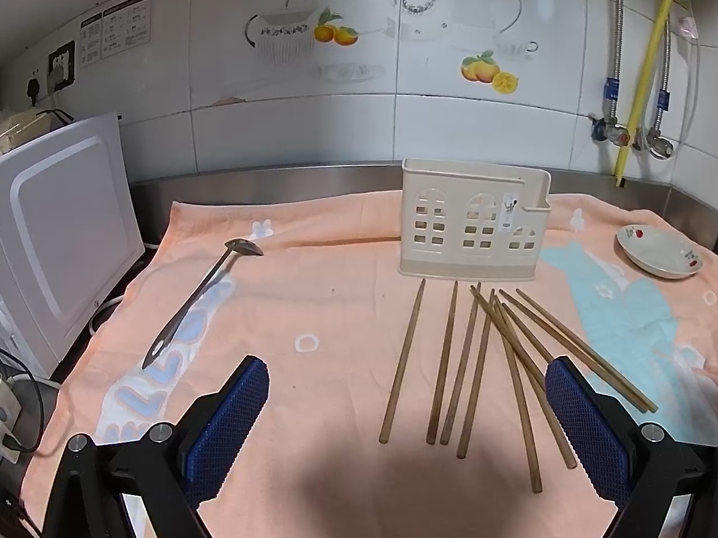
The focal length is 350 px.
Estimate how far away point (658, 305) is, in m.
0.41
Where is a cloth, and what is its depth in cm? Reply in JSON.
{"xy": [340, 527], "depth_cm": 17.8}
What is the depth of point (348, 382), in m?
0.29
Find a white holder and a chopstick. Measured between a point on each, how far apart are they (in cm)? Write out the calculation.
White holder: pixel (470, 220), depth ~ 41.3 cm
Chopstick: pixel (417, 303), depth ~ 40.1 cm
Difference across the image ~ 11.8 cm
Depth difference = 41.3 - 40.1 = 1.2 cm
Distance = sqrt(difference across the image**2 + depth difference**2) = sqrt(11.8**2 + 1.2**2) = 11.9 cm
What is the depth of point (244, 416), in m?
0.09
